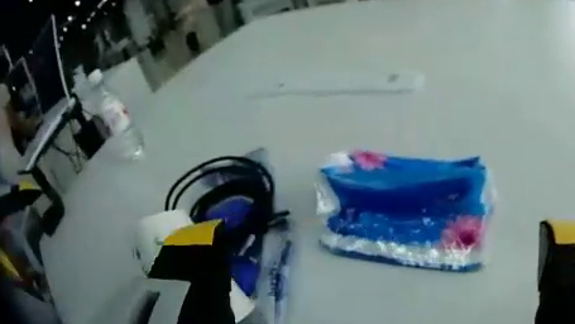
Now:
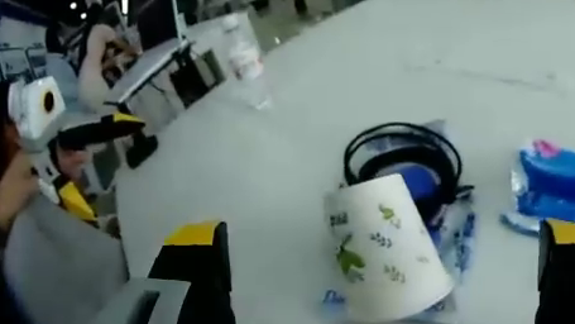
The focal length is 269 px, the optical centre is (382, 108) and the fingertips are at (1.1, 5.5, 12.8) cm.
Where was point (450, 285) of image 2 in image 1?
[254, 314]
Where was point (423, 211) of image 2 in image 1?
[229, 243]
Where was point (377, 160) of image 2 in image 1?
[206, 197]
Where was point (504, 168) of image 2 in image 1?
[313, 190]
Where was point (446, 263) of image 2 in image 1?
[258, 293]
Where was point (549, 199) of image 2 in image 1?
[370, 215]
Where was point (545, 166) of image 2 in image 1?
[353, 182]
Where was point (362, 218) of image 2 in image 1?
[147, 252]
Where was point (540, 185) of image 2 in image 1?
[354, 202]
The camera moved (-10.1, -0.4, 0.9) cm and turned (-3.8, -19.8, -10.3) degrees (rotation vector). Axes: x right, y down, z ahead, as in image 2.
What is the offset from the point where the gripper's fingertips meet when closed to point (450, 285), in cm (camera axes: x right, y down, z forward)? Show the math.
In image 1: (254, 314)
Lens distortion: too large to triangulate
Depth ≈ 13.5 cm
Right of the camera ≈ 4.2 cm
Down from the camera ≈ 10.9 cm
Offset = (right, down, depth) - fingertips = (4.2, 10.9, 13.5) - (1.1, 5.5, 12.8) = (3.1, 5.4, 0.7) cm
Between the fingers? no
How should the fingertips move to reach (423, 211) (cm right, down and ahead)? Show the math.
In image 1: (229, 243)
Lens distortion: too large to triangulate
Depth ≈ 20.4 cm
Right of the camera ≈ 3.4 cm
Down from the camera ≈ 8.4 cm
Offset = (right, down, depth) - fingertips = (3.4, 8.4, 20.4) - (1.1, 5.5, 12.8) = (2.3, 2.9, 7.6) cm
Between the fingers? no
